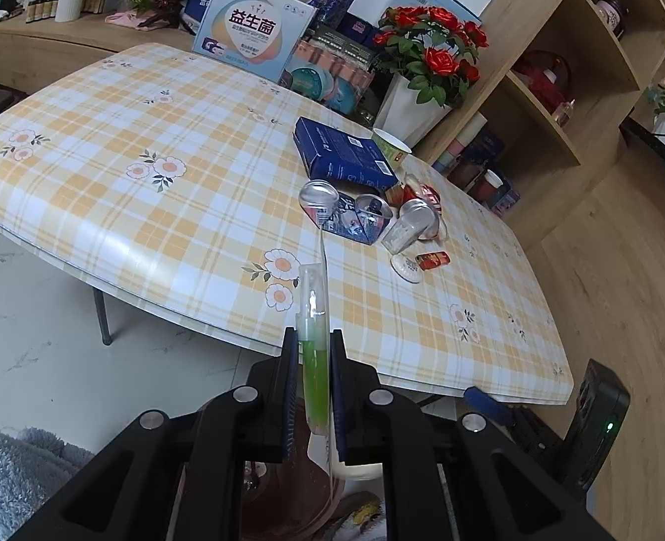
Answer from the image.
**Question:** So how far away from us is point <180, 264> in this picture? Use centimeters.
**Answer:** 24.2

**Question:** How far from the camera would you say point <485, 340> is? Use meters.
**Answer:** 0.418

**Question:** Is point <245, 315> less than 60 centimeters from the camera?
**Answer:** yes

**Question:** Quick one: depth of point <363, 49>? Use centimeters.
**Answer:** 69.7

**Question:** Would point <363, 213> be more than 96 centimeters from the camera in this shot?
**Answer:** no

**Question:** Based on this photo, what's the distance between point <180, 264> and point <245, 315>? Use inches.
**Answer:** 2.9

